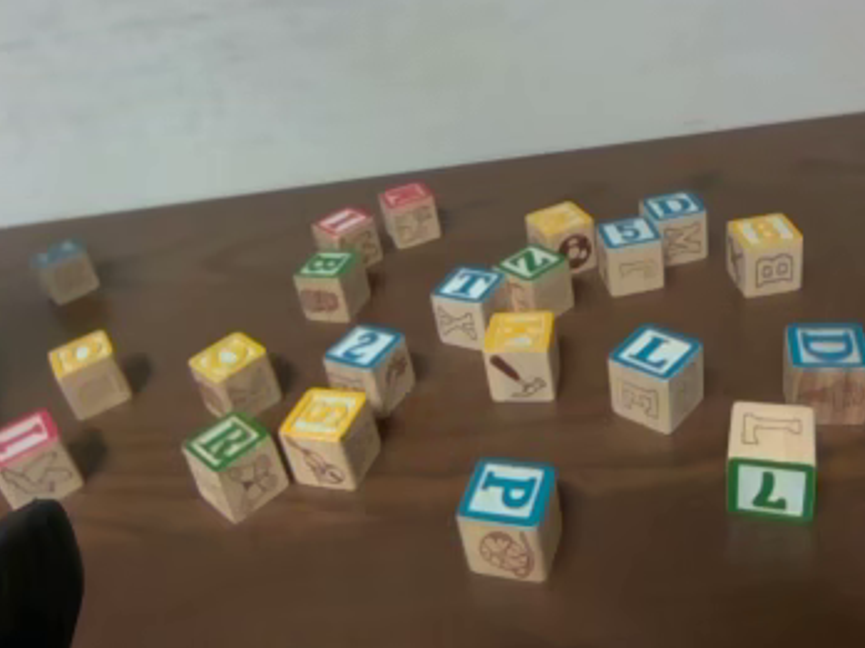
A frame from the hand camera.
Suppose a coordinate system puts the green block near x=769, y=485 at a higher x than the green-faced cube near x=232, y=455. Toward which image side, left or right, does x increase?
A: right B: left
A
Which way should the wrist shift in the image, right or left, to go from hovering above the green-faced cube near x=232, y=455 to hovering above the green block near x=769, y=485?
A: right B: left
A
